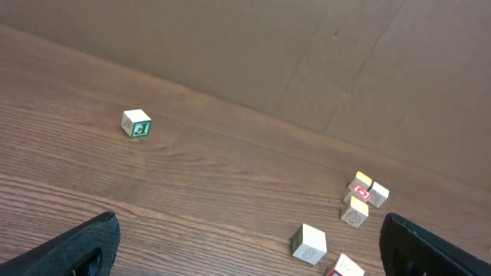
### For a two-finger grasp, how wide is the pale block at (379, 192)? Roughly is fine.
Approx. 3 cm

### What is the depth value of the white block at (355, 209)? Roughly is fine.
Approx. 38 cm

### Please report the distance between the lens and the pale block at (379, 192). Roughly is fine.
Approx. 45 cm

